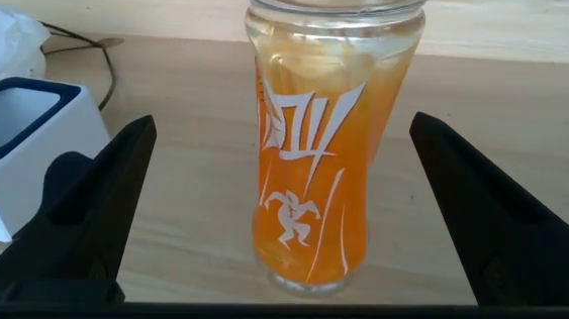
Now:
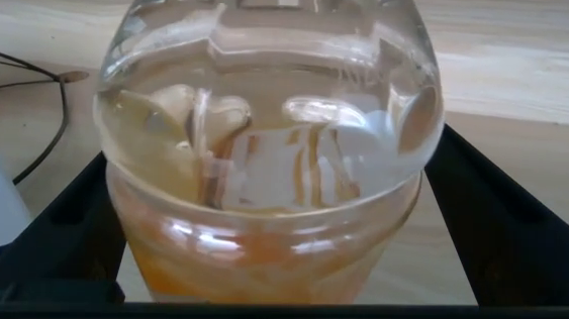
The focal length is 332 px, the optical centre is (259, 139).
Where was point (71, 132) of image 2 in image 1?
[121, 85]
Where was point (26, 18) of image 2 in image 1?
out of view
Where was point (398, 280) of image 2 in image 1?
[410, 176]
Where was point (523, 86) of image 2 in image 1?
[522, 29]
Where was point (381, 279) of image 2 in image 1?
[396, 176]
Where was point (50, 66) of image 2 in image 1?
[87, 34]
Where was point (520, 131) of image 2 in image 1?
[519, 70]
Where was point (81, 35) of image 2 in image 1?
[115, 4]
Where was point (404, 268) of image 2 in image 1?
[414, 169]
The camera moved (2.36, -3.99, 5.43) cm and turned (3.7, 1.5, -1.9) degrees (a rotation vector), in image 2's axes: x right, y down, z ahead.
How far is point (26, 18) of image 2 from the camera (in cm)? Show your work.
In image 1: out of view, so can't triangulate
Estimated depth ≈ 51.3 cm
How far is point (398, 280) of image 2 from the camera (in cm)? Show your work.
In image 1: (410, 176)
Lens distortion: small
Without the rotation = (410, 176) rotated by (-3.7, -1.5, 1.9) degrees = (399, 202)
Shift in y = 202 - 280 = -78 px
Pixels from centre = 202 - 139 = 63 px
Depth = (focal length · move down - pixels from centre · move ahead) / shift = (332 · (-3.99) - 63 · 5.43) / (-78) = (-1324.68 - 342.09) / (-78) = -1666.77 / (-78) = 21.4 cm
